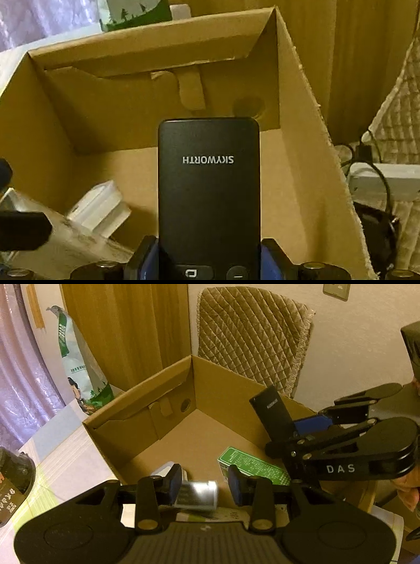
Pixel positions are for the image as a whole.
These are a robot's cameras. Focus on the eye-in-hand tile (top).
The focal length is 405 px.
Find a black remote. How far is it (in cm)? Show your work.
Position in the image: (209, 188)
Opposite edges: (157, 238), (260, 238)
Span in the image = 260 − 157 = 103 px
Physical span ≈ 3.5 cm
Depth = focal length × physical span / span in the image = 405 × 3.5 / 103 = 13.8 cm
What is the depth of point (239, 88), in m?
0.34
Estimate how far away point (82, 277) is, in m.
0.09
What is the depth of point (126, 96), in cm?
34.2
